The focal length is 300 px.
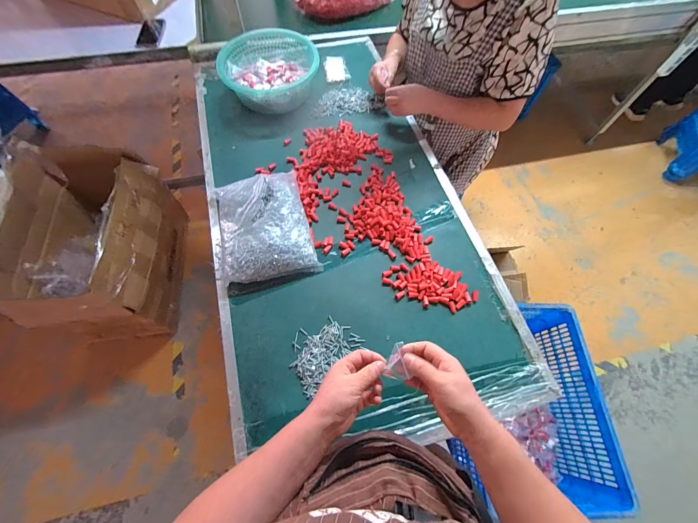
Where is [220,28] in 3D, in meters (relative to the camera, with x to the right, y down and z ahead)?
(-0.482, -0.874, 1.143)

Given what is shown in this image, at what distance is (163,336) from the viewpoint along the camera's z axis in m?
1.451

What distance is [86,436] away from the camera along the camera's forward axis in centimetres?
117.7

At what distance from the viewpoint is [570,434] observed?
1.075 m

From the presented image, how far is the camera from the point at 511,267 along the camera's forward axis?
1362 millimetres

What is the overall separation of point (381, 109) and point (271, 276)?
2.034ft

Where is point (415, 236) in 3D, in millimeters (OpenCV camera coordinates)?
(158, -59, 718)

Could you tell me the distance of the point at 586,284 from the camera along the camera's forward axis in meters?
1.520

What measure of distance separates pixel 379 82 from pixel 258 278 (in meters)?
0.629

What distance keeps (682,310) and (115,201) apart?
2.494 metres

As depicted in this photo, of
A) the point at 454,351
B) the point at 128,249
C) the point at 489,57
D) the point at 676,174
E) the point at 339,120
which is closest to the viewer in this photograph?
the point at 454,351

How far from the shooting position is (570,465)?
1.070 metres

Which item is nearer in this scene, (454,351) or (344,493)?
(344,493)

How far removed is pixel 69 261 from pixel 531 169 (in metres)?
2.346

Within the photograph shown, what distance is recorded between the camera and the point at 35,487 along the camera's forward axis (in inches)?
43.86

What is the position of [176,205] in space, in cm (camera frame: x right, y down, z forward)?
(-78.1, -25.4, 138.5)

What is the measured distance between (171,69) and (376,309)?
2426 mm

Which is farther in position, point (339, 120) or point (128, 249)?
point (128, 249)

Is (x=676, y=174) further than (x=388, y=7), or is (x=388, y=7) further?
(x=676, y=174)

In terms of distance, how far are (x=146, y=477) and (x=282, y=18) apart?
79.66 inches

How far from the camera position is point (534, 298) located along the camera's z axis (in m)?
1.517

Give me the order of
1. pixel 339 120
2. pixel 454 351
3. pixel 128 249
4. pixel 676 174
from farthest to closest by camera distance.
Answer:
pixel 676 174, pixel 128 249, pixel 339 120, pixel 454 351

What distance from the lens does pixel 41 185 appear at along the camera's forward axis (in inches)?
48.74
